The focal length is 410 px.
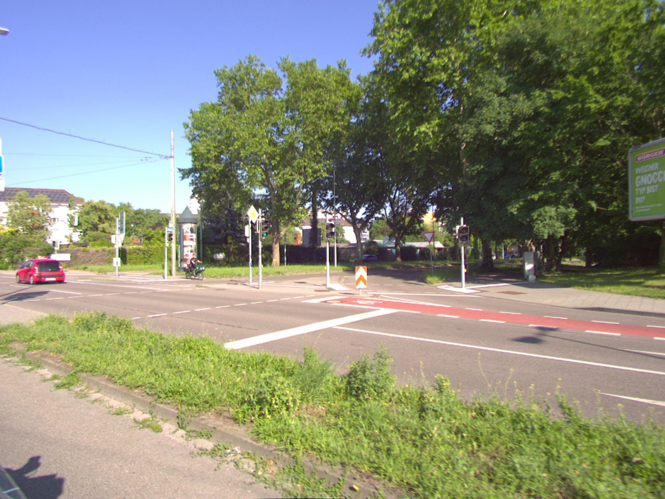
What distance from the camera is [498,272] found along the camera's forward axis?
30289 millimetres

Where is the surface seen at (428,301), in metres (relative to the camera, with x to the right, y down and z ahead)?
(3.30, 1.74, 14.66)

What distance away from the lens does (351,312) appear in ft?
36.6

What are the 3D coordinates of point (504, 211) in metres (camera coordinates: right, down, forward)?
(9.01, -1.94, 22.51)

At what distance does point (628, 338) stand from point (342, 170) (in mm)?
38450

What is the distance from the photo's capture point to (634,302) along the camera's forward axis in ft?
44.8

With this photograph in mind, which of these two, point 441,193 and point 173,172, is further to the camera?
point 441,193

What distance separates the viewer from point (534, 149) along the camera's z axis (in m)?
21.3

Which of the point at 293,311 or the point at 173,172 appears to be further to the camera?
the point at 173,172

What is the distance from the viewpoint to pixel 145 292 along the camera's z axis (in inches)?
700

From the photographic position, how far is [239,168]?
117ft

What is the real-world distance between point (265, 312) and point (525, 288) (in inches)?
529

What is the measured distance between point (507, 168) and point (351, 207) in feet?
90.0

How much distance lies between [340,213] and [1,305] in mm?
43584

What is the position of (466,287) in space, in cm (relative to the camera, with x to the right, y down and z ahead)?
(670, 184, 2142)

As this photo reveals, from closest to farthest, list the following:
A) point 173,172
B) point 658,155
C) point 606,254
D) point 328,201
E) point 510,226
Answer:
point 658,155 < point 510,226 < point 173,172 < point 606,254 < point 328,201

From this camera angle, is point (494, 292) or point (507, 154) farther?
point (507, 154)

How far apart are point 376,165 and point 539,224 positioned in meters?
30.6

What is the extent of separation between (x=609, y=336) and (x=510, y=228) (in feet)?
48.7

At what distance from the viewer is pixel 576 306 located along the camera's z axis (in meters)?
13.9

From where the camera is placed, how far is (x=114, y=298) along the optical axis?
14.9 meters

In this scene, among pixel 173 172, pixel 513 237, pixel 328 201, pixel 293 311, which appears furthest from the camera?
pixel 328 201

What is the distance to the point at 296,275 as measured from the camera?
1355 inches
